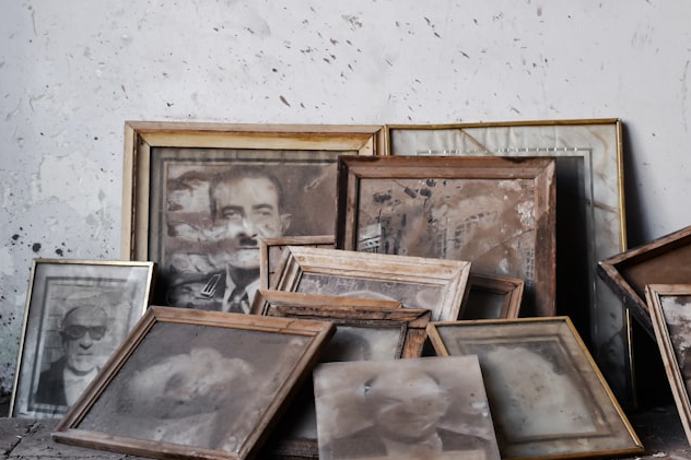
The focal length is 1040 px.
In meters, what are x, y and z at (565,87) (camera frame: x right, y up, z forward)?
(0.87, 0.56, 4.06)

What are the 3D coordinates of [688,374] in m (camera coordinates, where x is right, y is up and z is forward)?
(1.22, -0.51, 3.59)

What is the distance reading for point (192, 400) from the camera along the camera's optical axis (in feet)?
11.2

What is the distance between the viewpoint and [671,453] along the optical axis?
3.38m

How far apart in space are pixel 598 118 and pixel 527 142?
0.30 meters

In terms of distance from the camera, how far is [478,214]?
3988mm

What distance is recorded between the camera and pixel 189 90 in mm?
4113

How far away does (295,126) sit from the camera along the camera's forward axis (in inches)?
161

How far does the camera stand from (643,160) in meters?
4.07

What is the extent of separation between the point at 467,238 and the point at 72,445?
1601mm

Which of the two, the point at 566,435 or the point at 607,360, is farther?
the point at 607,360

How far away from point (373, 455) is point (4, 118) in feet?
6.67

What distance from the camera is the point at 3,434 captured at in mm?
3715

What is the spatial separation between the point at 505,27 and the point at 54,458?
7.45 ft

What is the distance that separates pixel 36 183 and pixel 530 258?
75.7 inches

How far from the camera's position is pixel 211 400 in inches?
134

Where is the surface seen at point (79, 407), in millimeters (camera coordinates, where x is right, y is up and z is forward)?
(-882, -591, 3529)

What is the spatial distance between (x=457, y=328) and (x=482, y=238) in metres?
0.50

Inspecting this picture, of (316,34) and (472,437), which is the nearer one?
(472,437)

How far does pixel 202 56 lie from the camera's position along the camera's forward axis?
162 inches

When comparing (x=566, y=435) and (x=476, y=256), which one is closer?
(x=566, y=435)
